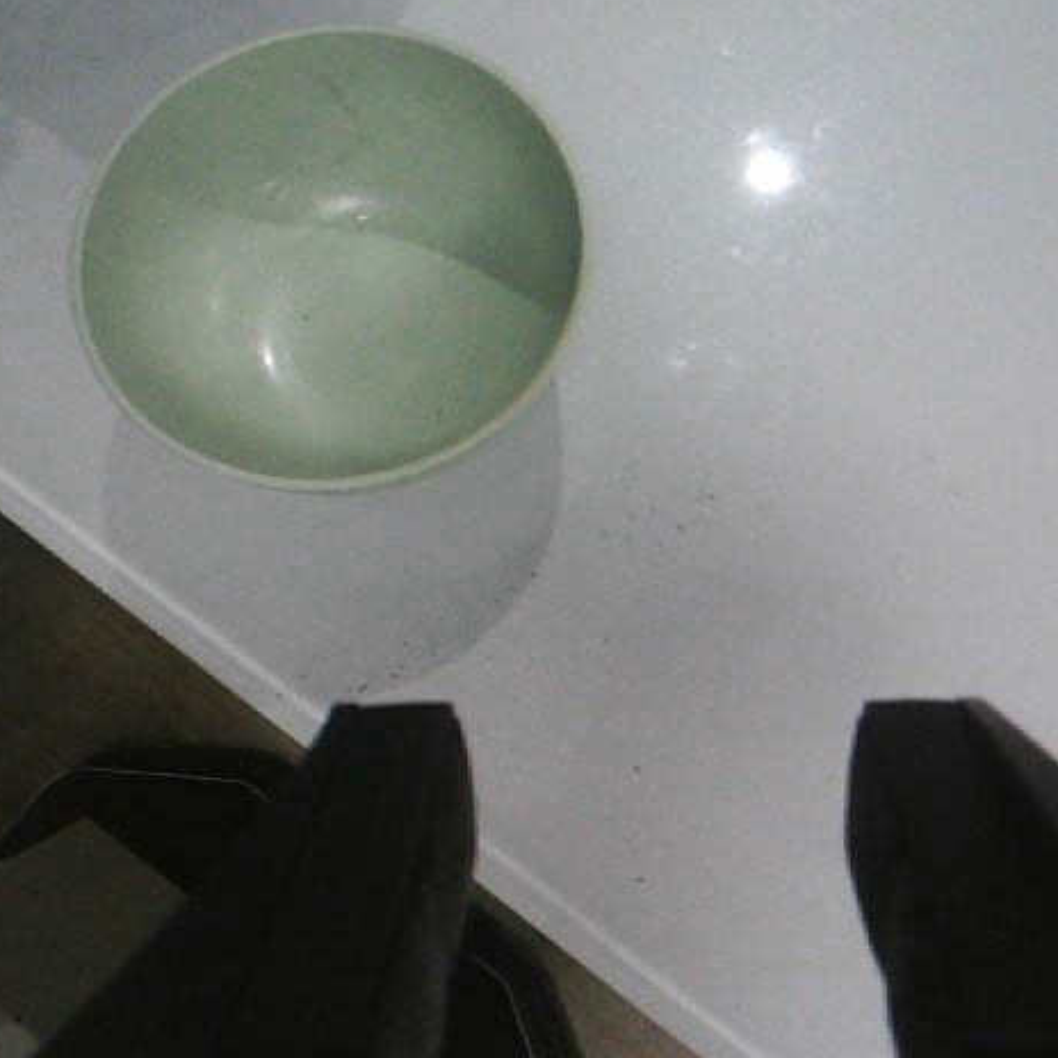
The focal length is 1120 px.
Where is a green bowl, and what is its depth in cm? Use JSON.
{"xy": [329, 249], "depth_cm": 33.5}
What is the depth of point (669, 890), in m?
0.306
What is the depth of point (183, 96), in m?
0.299
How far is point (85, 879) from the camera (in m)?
0.818
